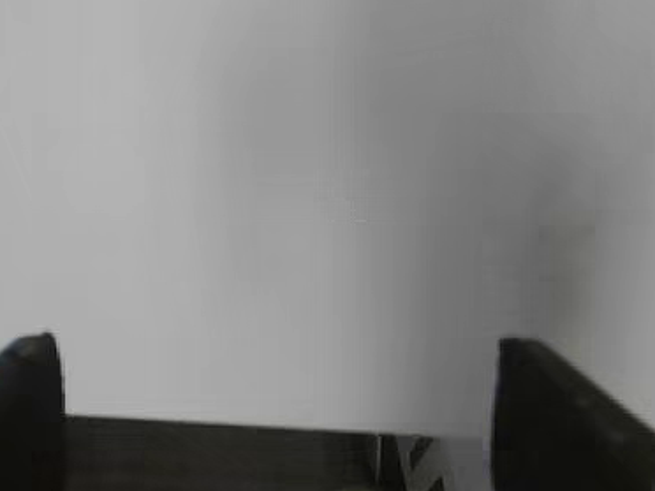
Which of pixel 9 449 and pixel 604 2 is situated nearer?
pixel 9 449

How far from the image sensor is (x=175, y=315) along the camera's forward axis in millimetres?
288

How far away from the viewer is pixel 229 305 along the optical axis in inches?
11.24

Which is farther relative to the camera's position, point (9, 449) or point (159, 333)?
point (159, 333)

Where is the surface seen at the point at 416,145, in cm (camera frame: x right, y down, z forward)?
(2.7, -3.0, 26.1)

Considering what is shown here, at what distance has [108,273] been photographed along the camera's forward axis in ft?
0.93

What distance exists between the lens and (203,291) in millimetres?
284

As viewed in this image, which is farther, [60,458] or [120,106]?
[120,106]

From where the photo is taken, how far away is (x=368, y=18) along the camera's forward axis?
0.25 metres

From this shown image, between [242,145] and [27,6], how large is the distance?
0.250 feet

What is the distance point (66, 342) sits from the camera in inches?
11.56

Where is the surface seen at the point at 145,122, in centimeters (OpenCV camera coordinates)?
(-5.6, -3.8, 26.0)

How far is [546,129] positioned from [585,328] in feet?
0.22

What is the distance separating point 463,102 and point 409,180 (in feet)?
0.09

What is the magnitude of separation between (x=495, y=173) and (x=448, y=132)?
19mm

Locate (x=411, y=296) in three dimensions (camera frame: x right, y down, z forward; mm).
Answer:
(27, 16, 282)

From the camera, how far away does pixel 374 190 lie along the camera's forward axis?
0.27 metres

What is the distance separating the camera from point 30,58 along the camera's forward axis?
254 millimetres

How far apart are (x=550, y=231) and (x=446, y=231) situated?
3.1cm

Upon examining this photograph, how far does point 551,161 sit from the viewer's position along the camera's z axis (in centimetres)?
26.2

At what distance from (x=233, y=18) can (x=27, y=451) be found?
0.17m
